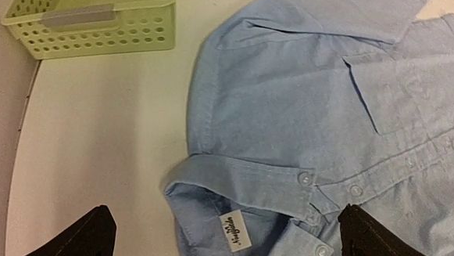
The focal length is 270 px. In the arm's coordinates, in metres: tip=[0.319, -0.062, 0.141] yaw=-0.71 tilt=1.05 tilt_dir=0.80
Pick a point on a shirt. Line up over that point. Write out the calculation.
Shirt: at (331, 101)
Spot straight below the gripper: (209, 239)
Offset right in the image ≈ 0.133 m
Offset up in the image ≈ 0.141 m
Image right, in the arm's axes = (cos(yaw), sin(yaw)) = (cos(-0.71), sin(-0.71)) = (0.758, -0.652)
Image up, in the arm's axes = (-sin(yaw), cos(yaw)) = (0.652, 0.758)
Move = offset right × image right + offset up × image up = 0.133 × (0.758, -0.652) + 0.141 × (0.652, 0.758) = (0.193, 0.020) m
Goal = tip + move = (0.319, -0.062) + (0.193, 0.020) = (0.512, -0.042) m
Distance to move = √(0.193² + 0.020²) = 0.194 m
Lined up already (within 0.02 m)? 0.194 ≥ 0.02, so no
